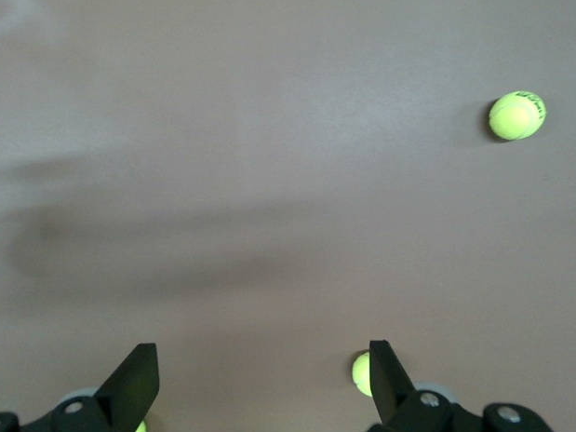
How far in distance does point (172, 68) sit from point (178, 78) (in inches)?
0.69

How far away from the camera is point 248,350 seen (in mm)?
635

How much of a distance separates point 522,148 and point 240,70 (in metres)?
0.445

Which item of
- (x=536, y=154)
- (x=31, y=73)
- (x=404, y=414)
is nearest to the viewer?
(x=404, y=414)

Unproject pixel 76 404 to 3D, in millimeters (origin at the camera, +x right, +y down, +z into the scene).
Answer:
(-62, 56, 105)

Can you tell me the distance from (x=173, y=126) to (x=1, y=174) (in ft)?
1.045

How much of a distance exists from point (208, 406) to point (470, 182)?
0.599m

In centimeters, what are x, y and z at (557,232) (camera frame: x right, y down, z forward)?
(42.3, 2.5, 55.9)

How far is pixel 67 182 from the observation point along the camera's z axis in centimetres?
60.4

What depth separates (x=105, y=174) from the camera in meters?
0.597

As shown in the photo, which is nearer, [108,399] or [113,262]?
[108,399]

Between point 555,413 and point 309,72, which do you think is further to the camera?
point 555,413

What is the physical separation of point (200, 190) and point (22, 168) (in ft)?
1.019

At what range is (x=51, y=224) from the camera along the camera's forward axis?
62.1 cm

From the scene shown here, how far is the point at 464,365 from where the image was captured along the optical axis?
61.0 cm

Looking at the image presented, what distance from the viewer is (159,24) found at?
0.548 meters

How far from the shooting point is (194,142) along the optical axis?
577 mm

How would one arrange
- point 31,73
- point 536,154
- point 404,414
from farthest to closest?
point 31,73 > point 536,154 > point 404,414

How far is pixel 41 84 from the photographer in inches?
22.77

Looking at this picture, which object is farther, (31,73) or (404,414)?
(31,73)

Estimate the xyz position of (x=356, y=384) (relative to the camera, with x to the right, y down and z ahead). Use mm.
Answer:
(112, 273, 583)

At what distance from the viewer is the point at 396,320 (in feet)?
1.984

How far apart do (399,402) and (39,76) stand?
69.8cm
